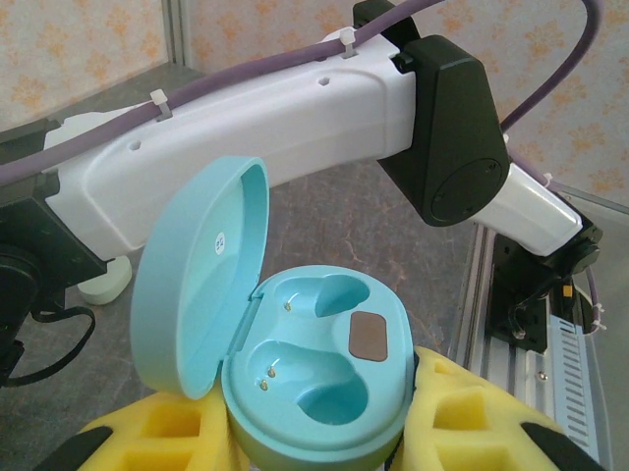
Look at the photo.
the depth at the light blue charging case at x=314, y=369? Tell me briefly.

The depth of the light blue charging case at x=314, y=369 is 81 mm.

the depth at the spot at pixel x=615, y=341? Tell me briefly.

The depth of the spot at pixel x=615, y=341 is 482 mm.

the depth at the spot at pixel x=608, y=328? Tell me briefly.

The depth of the spot at pixel x=608, y=328 is 496 mm.

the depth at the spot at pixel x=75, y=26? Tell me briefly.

The depth of the spot at pixel x=75, y=26 is 641 mm.

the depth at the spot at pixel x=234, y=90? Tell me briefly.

The depth of the spot at pixel x=234, y=90 is 190 mm.

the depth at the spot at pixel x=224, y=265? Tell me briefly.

The depth of the spot at pixel x=224, y=265 is 98 mm.

